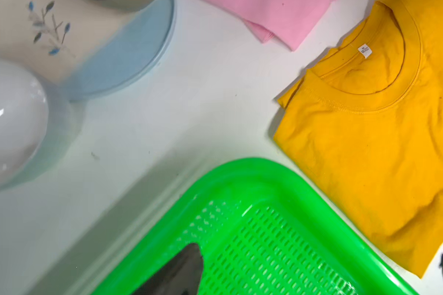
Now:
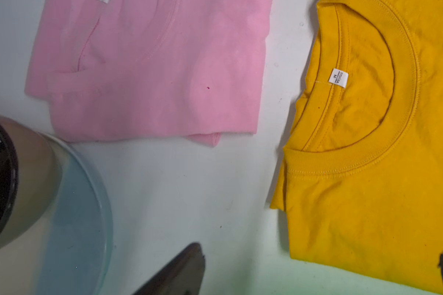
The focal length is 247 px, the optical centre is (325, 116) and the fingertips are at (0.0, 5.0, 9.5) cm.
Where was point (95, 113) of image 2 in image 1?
out of view
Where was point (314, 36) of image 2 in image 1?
[362, 18]
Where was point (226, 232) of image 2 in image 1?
[238, 101]
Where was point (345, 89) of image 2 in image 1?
[365, 59]
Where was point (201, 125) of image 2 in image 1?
[266, 22]
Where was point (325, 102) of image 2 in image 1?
[348, 58]
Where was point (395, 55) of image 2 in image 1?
[406, 60]
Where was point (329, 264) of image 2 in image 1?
[294, 160]
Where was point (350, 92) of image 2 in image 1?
[367, 62]
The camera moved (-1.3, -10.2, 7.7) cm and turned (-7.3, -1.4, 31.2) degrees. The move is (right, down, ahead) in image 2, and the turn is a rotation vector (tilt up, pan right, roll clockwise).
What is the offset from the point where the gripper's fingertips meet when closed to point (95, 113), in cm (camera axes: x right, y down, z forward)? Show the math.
Same point in image 1: out of view, so can't triangulate
Depth: about 23.3 cm
Right of the camera = (x - centre x) * depth / focal length = (95 - 325) * 23.3 / 247 = -21.7 cm
Down from the camera = (y - centre y) * depth / focal length = (113 - 116) * 23.3 / 247 = -0.3 cm
From the fingertips = (right, down, depth) - fingertips = (-21.7, -0.3, 23.3) - (0.0, 5.0, 9.5) = (-21.7, -5.3, 13.8) cm
Would the fingertips close on that exact spot? no
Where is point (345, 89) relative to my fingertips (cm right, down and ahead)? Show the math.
Same point in image 1: (365, 59)
Lens distortion: small
Without the rotation = (365, 59) rotated by (7.3, 1.4, -31.2) degrees = (327, 11)
Shift in y = 11 - 89 = -78 px
Pixels from centre = 11 - 116 = -105 px
Depth = (focal length * move down - pixels from centre * move ahead) / shift = (247 * (-10.2) - (-105) * 7.7) / (-78) = (-2519.4 - (-808.5)) / (-78) = -1710.9 / (-78) = 21.9 cm
Right of the camera: about 1.8 cm
Down from the camera: about -2.2 cm
From the fingertips = (right, down, depth) - fingertips = (1.8, -2.2, 21.9) - (0.0, 5.0, 9.5) = (1.8, -7.2, 12.4) cm
Would the fingertips close on that exact spot? no
